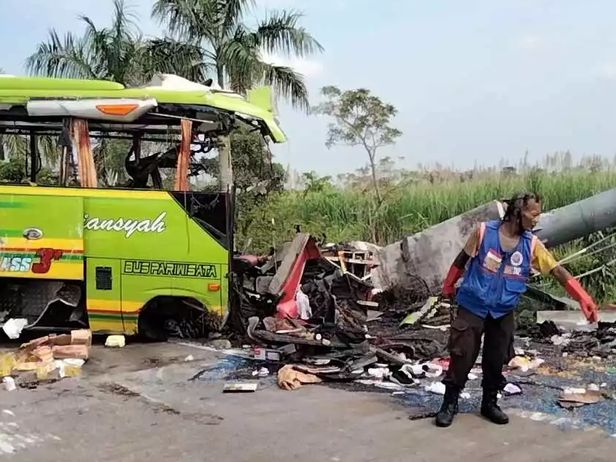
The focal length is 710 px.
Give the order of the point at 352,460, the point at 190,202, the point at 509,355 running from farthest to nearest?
1. the point at 190,202
2. the point at 509,355
3. the point at 352,460

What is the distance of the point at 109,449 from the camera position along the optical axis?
495 cm

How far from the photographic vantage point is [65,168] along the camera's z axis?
798 centimetres

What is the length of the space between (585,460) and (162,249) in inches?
193

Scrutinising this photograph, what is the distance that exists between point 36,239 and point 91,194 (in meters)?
0.79

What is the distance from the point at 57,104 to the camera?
782cm

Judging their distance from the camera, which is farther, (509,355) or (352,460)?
(509,355)

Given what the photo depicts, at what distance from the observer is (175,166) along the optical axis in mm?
8297

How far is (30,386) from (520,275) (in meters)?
4.50

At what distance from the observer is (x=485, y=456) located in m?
4.85

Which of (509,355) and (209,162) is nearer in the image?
(509,355)

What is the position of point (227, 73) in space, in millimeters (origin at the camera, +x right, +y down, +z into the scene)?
(-1755, -3437, 15419)

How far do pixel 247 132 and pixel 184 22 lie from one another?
7.17 m

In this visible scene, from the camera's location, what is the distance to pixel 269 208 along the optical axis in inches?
602

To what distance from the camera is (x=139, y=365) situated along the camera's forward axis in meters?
7.39

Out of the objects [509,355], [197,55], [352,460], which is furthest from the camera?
[197,55]

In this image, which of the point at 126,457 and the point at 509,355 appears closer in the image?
the point at 126,457

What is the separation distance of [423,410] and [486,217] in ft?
18.9

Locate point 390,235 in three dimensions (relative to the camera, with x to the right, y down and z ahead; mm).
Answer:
(1916, 93, 16466)

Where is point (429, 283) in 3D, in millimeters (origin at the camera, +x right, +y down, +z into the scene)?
(1949, 834, 11344)

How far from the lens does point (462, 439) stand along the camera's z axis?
518cm

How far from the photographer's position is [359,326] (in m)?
9.19

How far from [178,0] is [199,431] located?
39.7 ft
